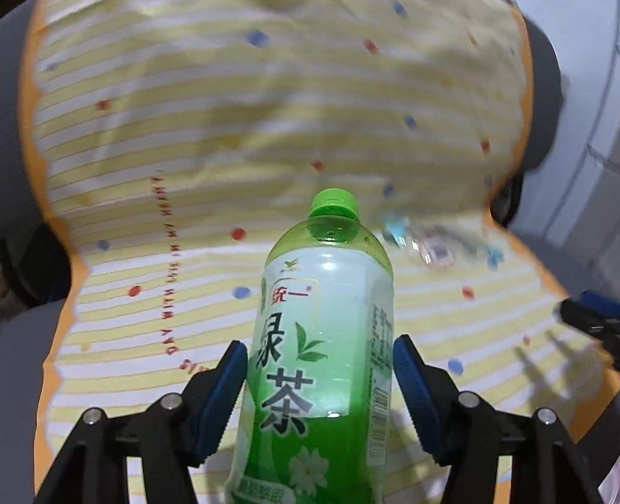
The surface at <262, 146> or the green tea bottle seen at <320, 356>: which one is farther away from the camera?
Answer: the surface at <262, 146>
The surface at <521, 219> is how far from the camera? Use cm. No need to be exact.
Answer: 60 cm
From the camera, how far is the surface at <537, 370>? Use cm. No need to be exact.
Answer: 19 cm
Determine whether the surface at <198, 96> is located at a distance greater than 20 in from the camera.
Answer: no
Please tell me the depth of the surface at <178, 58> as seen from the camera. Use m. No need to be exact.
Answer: 0.18 m
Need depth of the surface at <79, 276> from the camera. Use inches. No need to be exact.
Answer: 10 in
